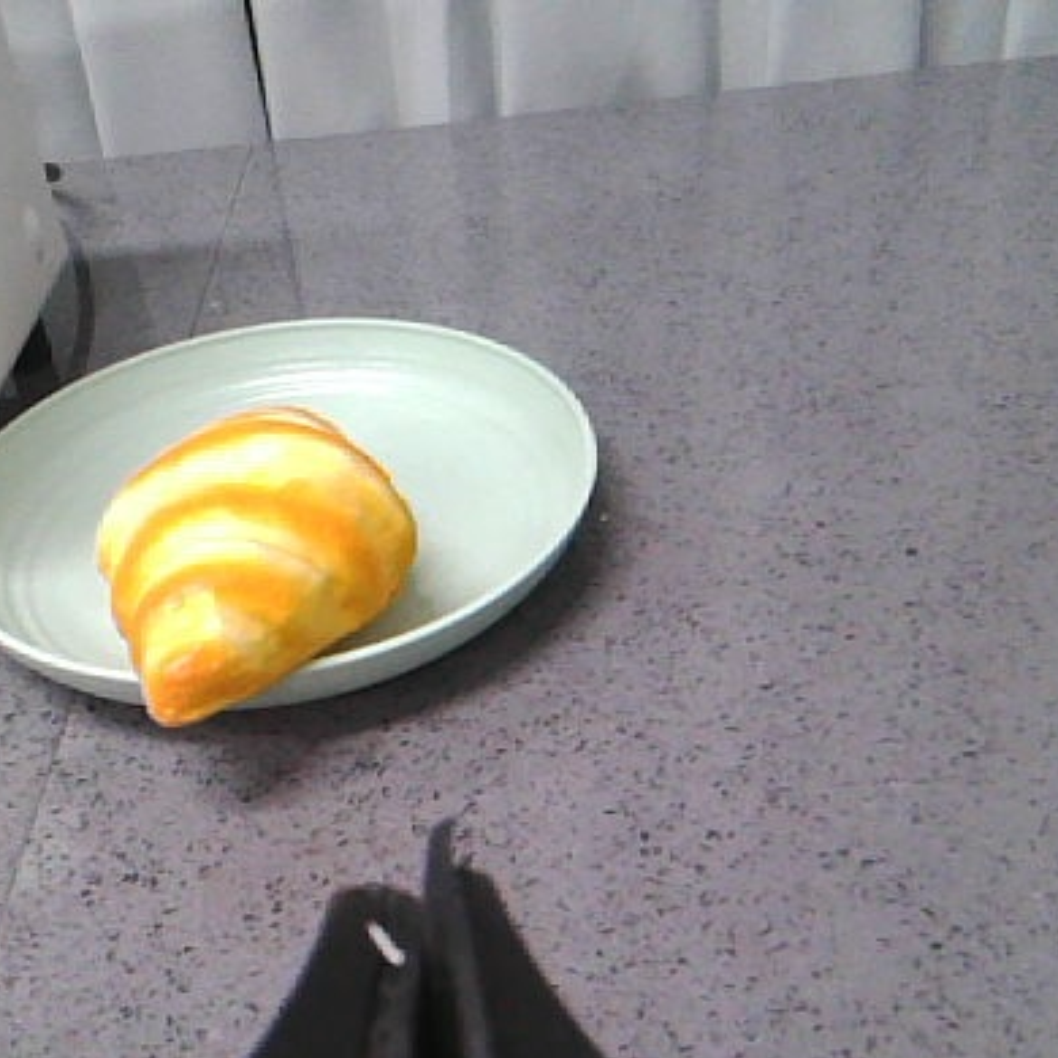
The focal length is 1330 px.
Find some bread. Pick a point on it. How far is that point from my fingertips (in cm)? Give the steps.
Where the fingertips would meet: at (424, 986), depth ≈ 11.7 cm
Bread: at (264, 541), depth ≈ 31.5 cm
Ahead = object depth − fingertip depth = 31.5 − 11.7 = 19.8 cm
Right of the fingertips ≈ -3.3 cm
Down from the fingertips ≈ -5.0 cm
Distance = √(ahead² + right² + down²) = √(19.8² + (-3.3)² + (-5.0)²) = 20.7 cm
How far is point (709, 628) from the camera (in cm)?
36.3
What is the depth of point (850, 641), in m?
0.351
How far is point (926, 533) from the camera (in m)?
0.385
